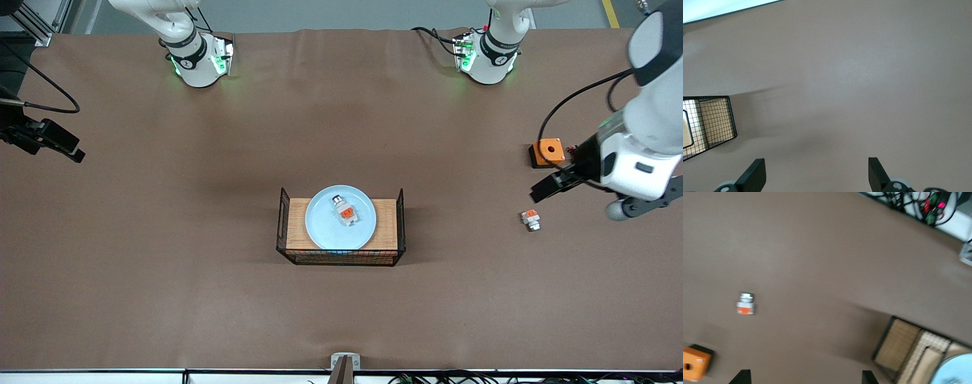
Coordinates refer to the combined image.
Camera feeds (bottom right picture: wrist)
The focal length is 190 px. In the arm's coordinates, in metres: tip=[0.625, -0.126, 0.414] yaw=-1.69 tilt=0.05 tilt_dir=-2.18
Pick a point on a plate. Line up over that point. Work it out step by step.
Plate: at (947, 383)
Where the gripper would land: (809, 315)
Error right in the image ≈ 0.330 m
Error up in the image ≈ -0.150 m
Image right, in the arm's axes = (cos(yaw), sin(yaw)) = (cos(-1.69), sin(-1.69)) = (-0.119, -0.993)
Image up, in the arm's axes = (-sin(yaw), cos(yaw)) = (0.993, -0.119)
Move = error right × image right + error up × image up = 0.330 × (-0.119, -0.993) + (-0.150) × (0.993, -0.119) = (-0.188, -0.310) m
New position = tip + move = (0.625, -0.126) + (-0.188, -0.310) = (0.437, -0.436) m
Length of the move = √((-0.188)² + (-0.310)²) = 0.363 m
Lined up to begin with (within 0.02 m)? 0.363 ≥ 0.02, so no
